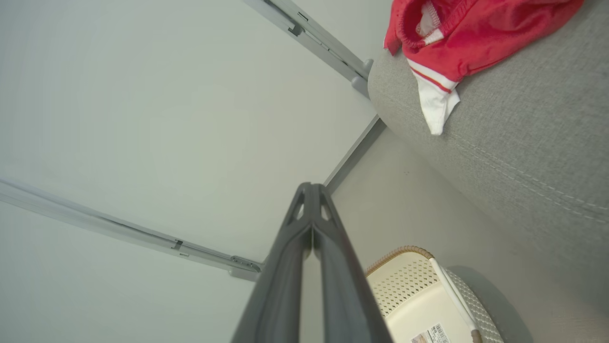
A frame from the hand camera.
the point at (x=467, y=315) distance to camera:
29.9 cm
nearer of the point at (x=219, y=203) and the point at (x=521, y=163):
the point at (x=521, y=163)
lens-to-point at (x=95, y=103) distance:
73.8 cm
